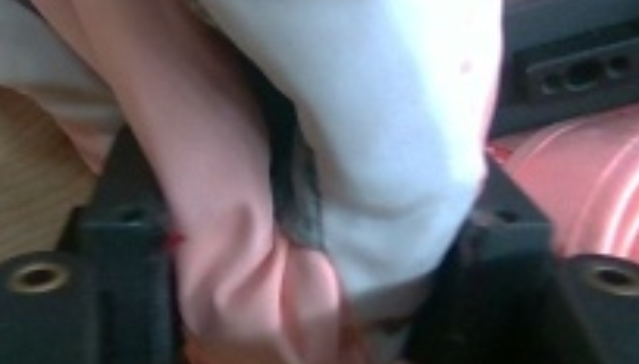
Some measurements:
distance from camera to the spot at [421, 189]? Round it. I'd estimate 0.08 m.
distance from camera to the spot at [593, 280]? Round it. I'd estimate 0.08 m.
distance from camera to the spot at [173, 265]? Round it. I'd estimate 0.08 m.
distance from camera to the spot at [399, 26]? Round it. I'd estimate 0.07 m.
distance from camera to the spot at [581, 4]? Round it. I'd estimate 0.10 m.
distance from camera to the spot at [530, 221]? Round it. I'd estimate 0.08 m.
